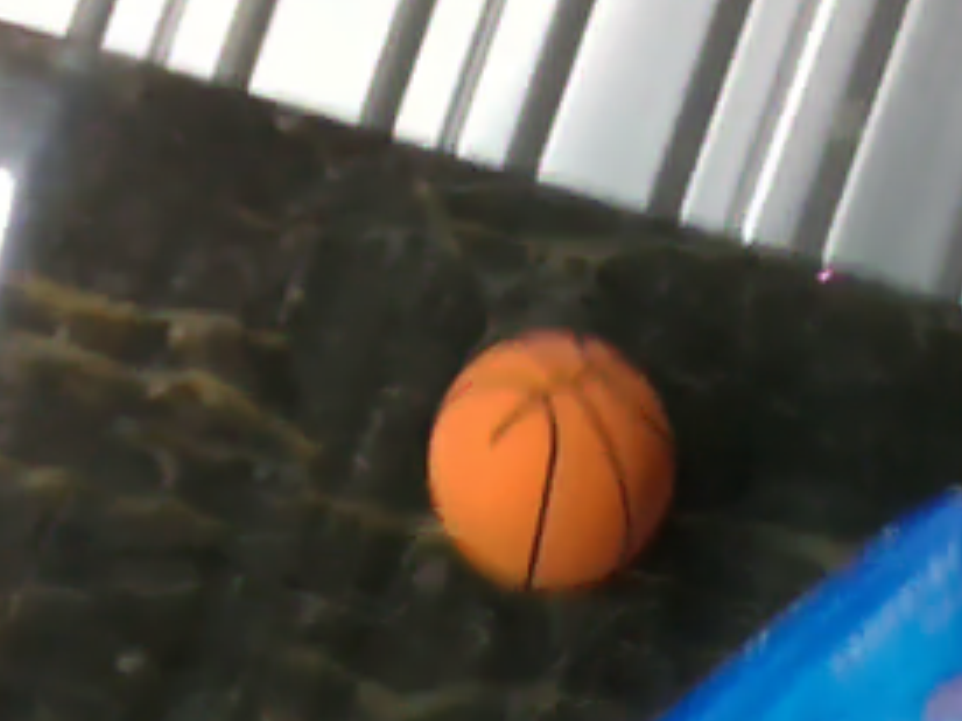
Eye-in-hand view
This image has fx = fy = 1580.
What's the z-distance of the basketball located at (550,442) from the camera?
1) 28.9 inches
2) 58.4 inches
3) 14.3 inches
3) 14.3 inches
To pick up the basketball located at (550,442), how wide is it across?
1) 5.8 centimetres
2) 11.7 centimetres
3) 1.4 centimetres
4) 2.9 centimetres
1) 5.8 centimetres
